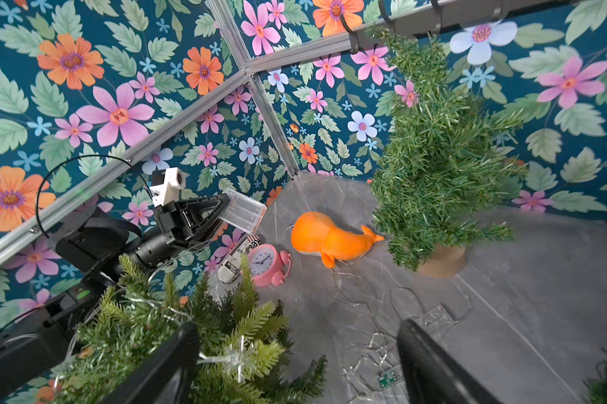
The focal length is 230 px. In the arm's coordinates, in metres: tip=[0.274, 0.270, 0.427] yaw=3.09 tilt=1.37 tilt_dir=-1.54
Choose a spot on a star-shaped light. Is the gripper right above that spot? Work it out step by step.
Star-shaped light: at (237, 356)
Where the gripper would land: below the image
Offset right in the image ≈ -0.093 m
Offset up in the image ≈ 0.035 m
Image right, in the arm's axes = (cos(yaw), sin(yaw)) = (cos(3.09), sin(3.09)) = (-0.999, 0.052)
Image up, in the arm's axes = (-sin(yaw), cos(yaw)) = (-0.052, -0.999)
Move = offset right × image right + offset up × image up = -0.093 × (-0.999, 0.052) + 0.035 × (-0.052, -0.999) = (0.091, -0.040) m
New position = tip + move = (0.274, 0.270) + (0.091, -0.040) = (0.365, 0.230) m
Length of the move = √(0.091² + (-0.040)²) = 0.099 m
Lined up (within 0.02 m)? 0.099 ≥ 0.02, so no
